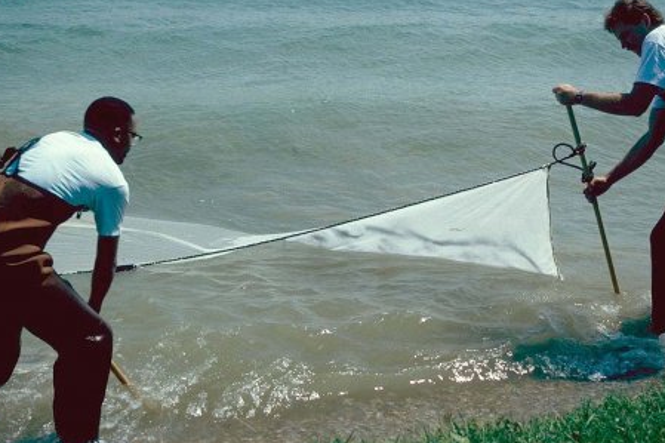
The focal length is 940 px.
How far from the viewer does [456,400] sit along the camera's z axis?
5.24 m

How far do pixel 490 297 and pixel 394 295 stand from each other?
696 millimetres

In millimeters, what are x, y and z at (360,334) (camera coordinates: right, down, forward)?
(184, 735, 6131)

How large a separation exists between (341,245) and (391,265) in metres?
1.08

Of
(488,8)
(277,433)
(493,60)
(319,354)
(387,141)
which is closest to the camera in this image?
(277,433)

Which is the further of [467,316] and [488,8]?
[488,8]

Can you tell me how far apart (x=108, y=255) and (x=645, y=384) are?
123 inches

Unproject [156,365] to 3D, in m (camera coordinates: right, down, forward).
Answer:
(-1.06, 0.86, 5.63)

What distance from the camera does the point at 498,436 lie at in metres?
4.04

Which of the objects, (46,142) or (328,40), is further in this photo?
(328,40)

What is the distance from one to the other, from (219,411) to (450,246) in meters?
2.14

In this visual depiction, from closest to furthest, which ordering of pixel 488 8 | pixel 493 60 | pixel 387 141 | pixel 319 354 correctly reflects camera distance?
pixel 319 354 → pixel 387 141 → pixel 493 60 → pixel 488 8

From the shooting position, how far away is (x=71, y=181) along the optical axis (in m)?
3.99

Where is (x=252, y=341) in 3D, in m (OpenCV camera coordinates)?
(-0.51, 0.76, 5.98)

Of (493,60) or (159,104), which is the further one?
(493,60)

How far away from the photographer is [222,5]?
696 inches

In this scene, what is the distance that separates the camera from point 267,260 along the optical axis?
741cm

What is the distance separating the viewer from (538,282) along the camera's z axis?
706 centimetres

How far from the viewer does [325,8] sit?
1779 cm

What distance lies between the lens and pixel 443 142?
11055mm

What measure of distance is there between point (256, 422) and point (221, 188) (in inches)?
181

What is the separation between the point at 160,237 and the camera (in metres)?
7.06

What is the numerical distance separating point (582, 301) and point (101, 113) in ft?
12.8
